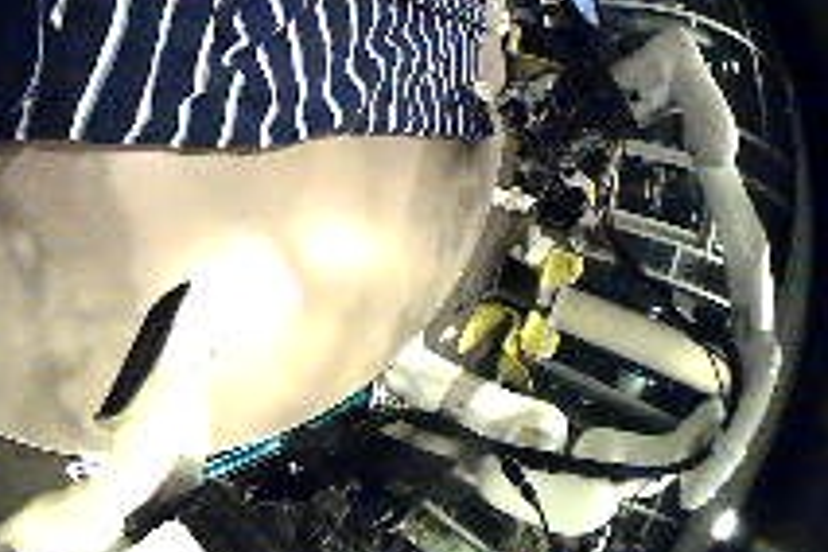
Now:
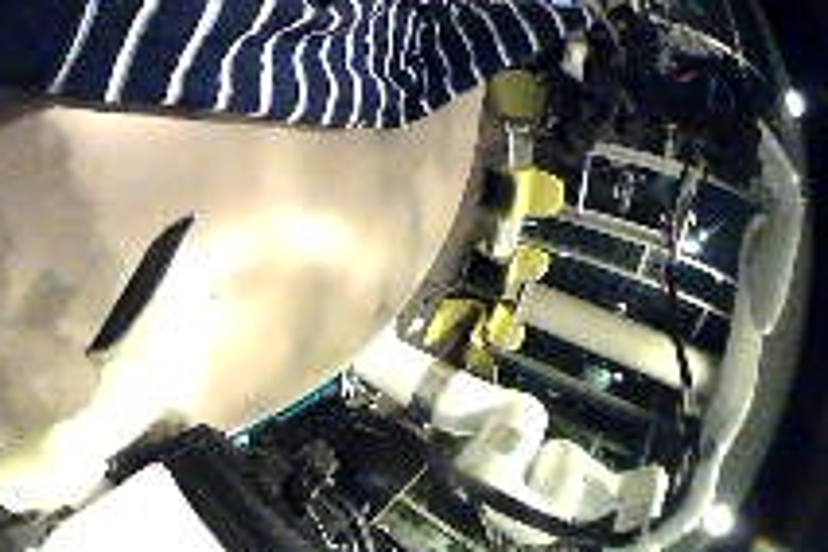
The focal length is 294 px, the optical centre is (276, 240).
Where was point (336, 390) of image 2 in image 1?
[366, 399]
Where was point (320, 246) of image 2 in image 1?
[344, 264]
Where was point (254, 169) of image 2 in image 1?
[275, 192]
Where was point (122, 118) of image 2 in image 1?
[142, 151]
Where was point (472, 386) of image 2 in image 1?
[500, 396]
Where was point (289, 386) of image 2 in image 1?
[315, 402]
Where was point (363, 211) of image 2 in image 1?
[387, 227]
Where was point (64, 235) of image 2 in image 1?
[92, 264]
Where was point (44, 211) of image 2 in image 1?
[72, 243]
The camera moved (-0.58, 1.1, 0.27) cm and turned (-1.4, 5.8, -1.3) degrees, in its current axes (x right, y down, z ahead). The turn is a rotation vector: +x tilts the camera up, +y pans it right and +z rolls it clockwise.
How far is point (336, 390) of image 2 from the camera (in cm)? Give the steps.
Match in image 1: (366, 399)
Lens distortion: too large to triangulate
Estimated depth ~ 47.3 cm
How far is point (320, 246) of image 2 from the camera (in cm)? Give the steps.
Match in image 1: (344, 264)
Lens distortion: small
With the camera's turn undone = (344, 264) rotated by (1.4, -5.8, 1.3) degrees = (313, 258)
Disparity in y = 258 - 246 = 12 px
Pixels from centre = 258 - 240 = 18 px
Depth = (focal length * move down - pixels from centre * move ahead) / disparity = (294 * 1.1 - 18 * 0.27) / 12 = (323.4 - 4.86) / 12 = 318.54 / 12 = 26.5 cm
